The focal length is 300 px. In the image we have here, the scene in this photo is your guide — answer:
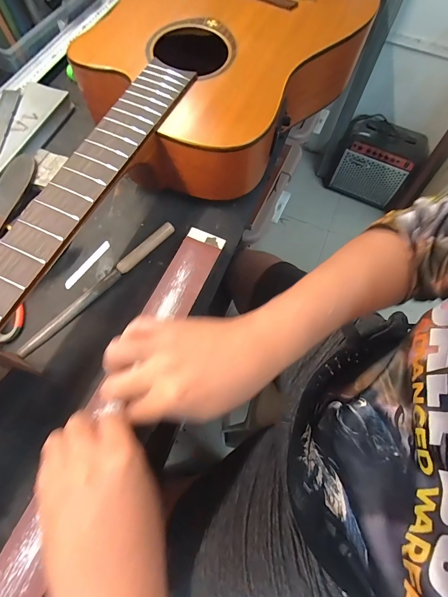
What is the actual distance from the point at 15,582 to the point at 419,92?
5.614ft

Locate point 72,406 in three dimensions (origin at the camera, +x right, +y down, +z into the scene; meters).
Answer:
(-0.187, 0.133, 0.372)

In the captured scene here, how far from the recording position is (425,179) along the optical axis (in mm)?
1346

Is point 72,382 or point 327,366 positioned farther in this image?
point 327,366

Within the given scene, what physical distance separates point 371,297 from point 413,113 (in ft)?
4.637

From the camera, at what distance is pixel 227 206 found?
0.451 metres

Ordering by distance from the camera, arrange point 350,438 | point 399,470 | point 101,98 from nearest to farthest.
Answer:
1. point 399,470
2. point 350,438
3. point 101,98

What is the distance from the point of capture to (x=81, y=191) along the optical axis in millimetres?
304

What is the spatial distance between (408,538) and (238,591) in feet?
1.048

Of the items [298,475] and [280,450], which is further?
[280,450]

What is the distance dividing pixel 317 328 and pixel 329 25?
0.505 metres

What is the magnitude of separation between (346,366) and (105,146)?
0.400 metres

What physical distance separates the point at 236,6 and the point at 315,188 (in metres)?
1.145

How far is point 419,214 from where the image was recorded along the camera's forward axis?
1.118ft

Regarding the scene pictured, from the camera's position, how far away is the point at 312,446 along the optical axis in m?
0.373

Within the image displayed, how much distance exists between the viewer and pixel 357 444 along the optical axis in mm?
314

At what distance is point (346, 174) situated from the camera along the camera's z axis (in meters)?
1.341

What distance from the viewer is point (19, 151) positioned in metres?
0.434

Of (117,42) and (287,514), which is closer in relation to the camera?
(287,514)

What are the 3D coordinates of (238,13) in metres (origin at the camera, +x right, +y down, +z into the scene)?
(0.022, -0.435, 0.461)

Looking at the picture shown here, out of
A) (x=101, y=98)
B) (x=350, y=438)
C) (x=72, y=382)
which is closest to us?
(x=350, y=438)

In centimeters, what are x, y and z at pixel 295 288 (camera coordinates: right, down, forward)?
(7.8, -1.1, 33.0)

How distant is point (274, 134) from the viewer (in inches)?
15.67
